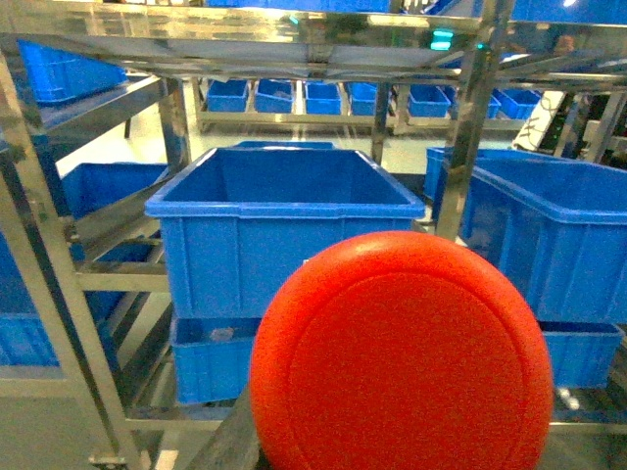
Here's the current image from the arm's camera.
Is it the case that the surface at (452, 265) is closer to the camera than the surface at (76, 366)?
yep

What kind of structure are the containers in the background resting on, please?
They are resting on metal racks or frames.

Kindly provide the distance between the red button at (397, 357) and the surface at (306, 341). In mm, please.
distance from the red button at (397, 357) to the surface at (306, 341) is roughly 16 millimeters

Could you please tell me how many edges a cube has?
A cube has twelve edges.

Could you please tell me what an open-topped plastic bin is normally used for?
It is normally used for storing or carrying items.

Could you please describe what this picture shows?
A round, red-orange object on a dark base is in the foreground, with blue open-topped bins and metal racks behind it.

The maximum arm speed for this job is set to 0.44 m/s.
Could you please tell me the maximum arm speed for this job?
0.44 m/s

